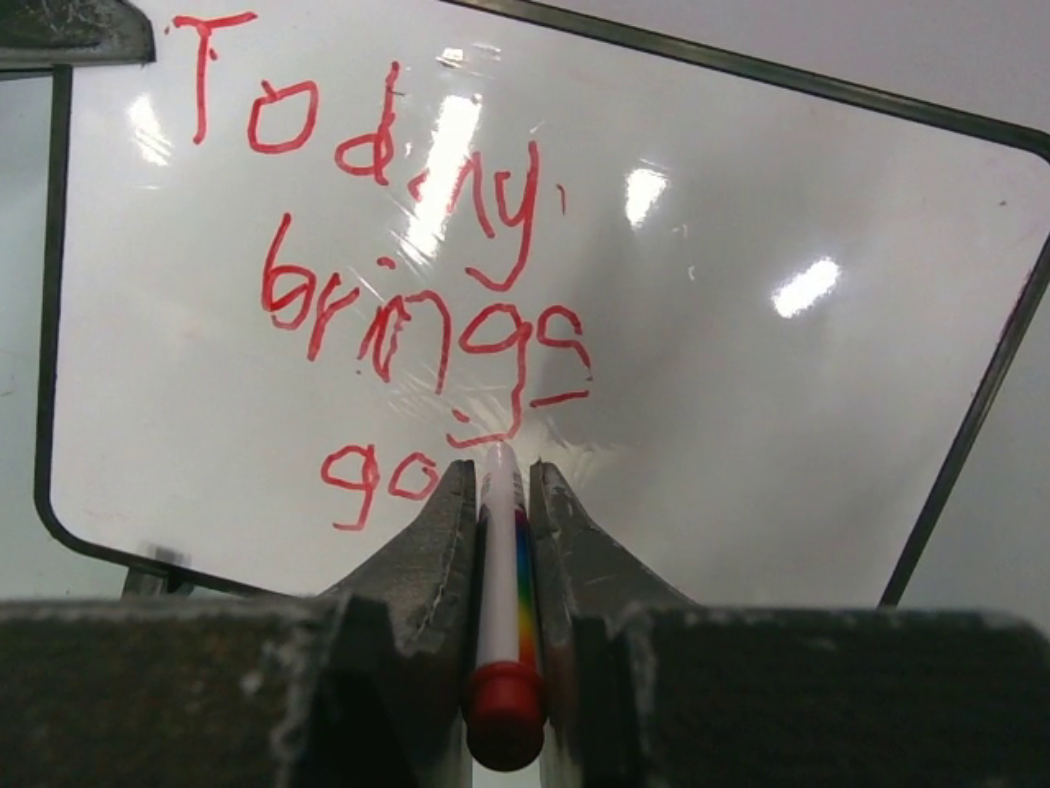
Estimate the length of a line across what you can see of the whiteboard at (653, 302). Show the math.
Actual size ≈ 30.4 cm
Edges: (46, 287), (1030, 312)
Size in the image = √((1030 - 46)² + (312 - 287)²) = 984 px
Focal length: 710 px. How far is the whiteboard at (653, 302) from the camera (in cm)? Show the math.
Distance from the camera = focal length × actual size / size in the image = 710 × 30.4 / 984 = 21.9 cm
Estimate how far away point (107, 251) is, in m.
0.22
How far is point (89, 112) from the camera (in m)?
0.21
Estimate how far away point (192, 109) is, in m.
0.21
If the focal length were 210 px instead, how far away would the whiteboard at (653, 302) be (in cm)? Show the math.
Distance from the camera = focal length × actual size / size in the image = 210 × 30.4 / 984 = 6.5 cm
